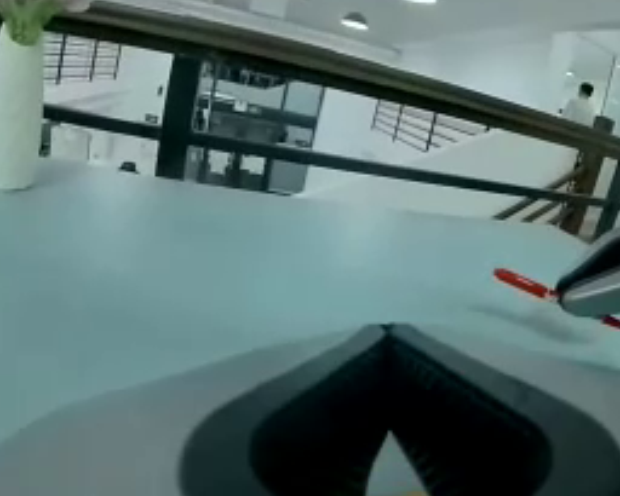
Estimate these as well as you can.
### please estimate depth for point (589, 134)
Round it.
87 cm

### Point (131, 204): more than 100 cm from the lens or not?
nope

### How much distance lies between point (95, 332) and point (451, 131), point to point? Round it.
576 cm

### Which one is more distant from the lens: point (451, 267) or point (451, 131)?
point (451, 131)

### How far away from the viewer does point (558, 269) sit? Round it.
53 cm

